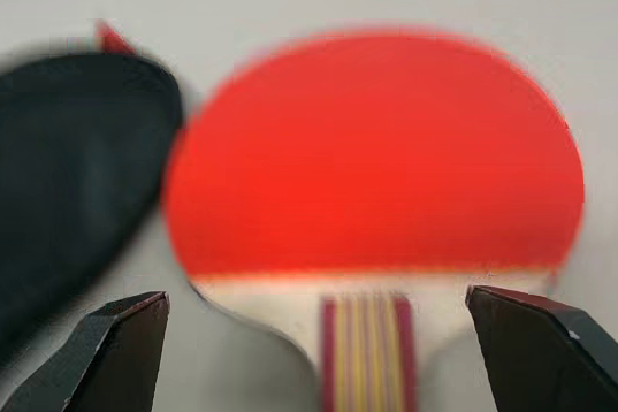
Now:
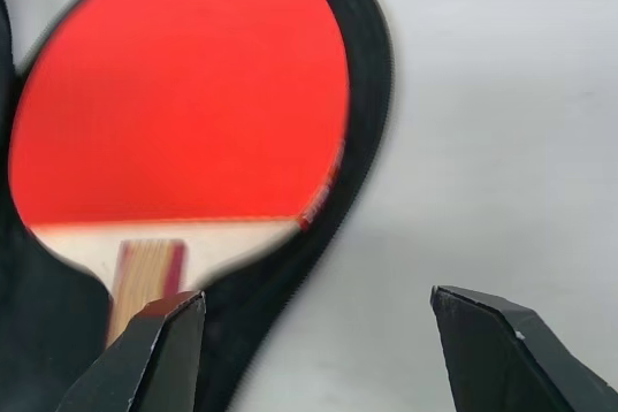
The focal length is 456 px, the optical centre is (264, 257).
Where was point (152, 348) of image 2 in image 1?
on the gripper
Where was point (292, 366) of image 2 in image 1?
out of view
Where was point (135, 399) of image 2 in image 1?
on the gripper
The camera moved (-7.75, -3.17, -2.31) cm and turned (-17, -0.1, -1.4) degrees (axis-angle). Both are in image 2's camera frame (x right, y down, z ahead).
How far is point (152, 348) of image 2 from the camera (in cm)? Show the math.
Same point in image 1: it moves with the camera, so can't triangulate
Estimated depth ≈ 7.1 cm
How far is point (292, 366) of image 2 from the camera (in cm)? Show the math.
Same point in image 1: out of view, so can't triangulate
Estimated depth ≈ 17.0 cm
